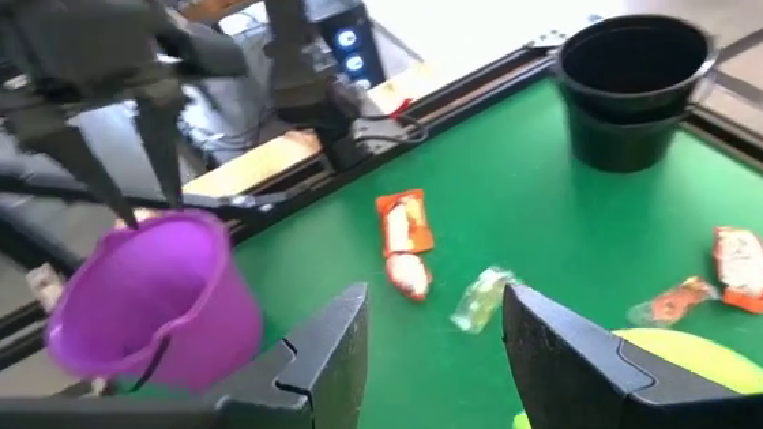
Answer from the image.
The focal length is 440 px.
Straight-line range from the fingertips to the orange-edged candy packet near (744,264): 38.9 cm.
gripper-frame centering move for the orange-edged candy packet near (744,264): 28.2 cm right / 10.2 cm down.
